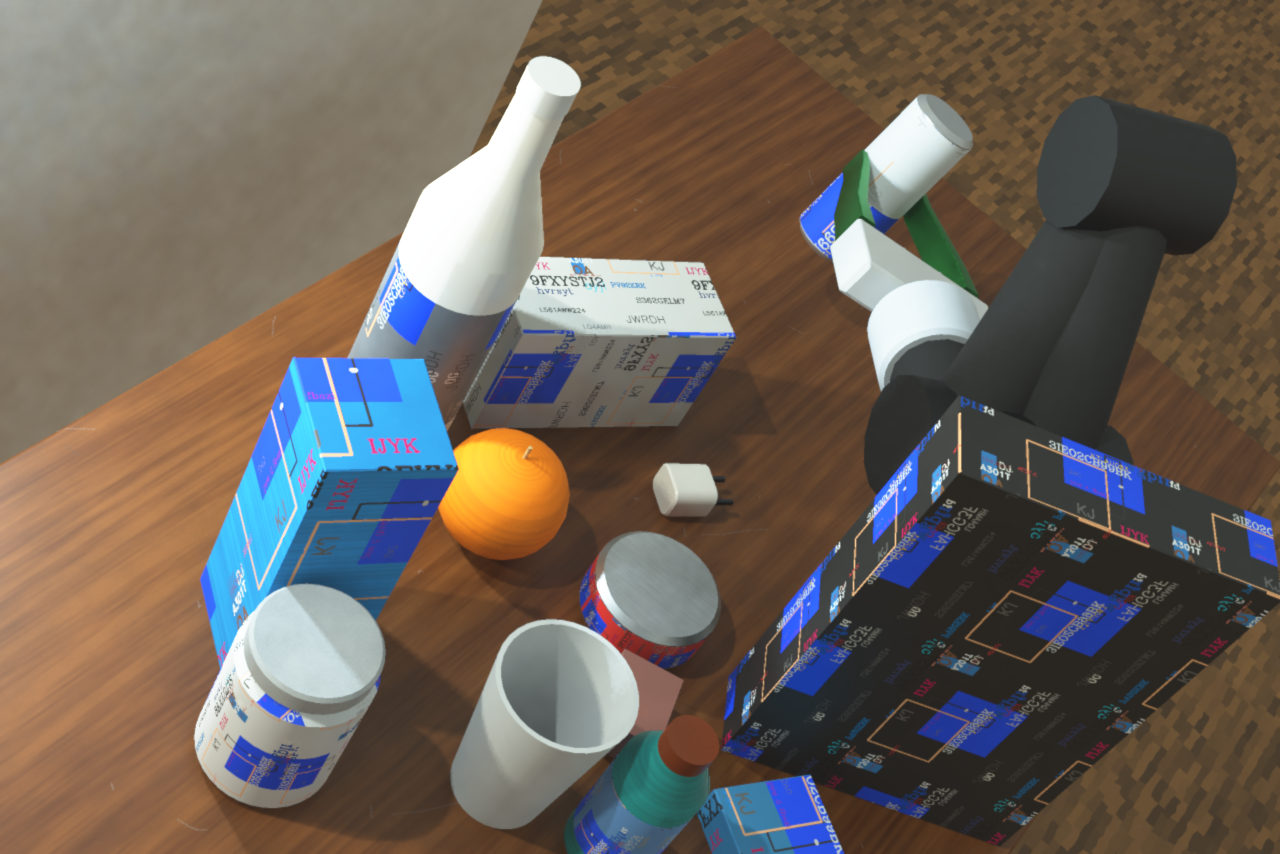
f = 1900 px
how much further back is the plug seen at (687, 490) compared to the jar seen at (290, 695)
1: 14.9 cm
2: 45.6 cm
3: 21.7 cm
4: 31.4 cm
4: 31.4 cm
How far would I have to move to get from the plug seen at (687, 490) to the jar seen at (290, 695) in a straight line?
1: 84.5 cm
2: 38.5 cm
2: 38.5 cm
Under 400 cm from the camera, the spot at pixel (1253, 850)?
1: Yes
2: No
1: Yes
What distance separates the cup seen at (554, 702) from the camera?
1: 378.1 cm
2: 56.9 cm
3: 106.9 cm
4: 201.1 cm
3: 106.9 cm
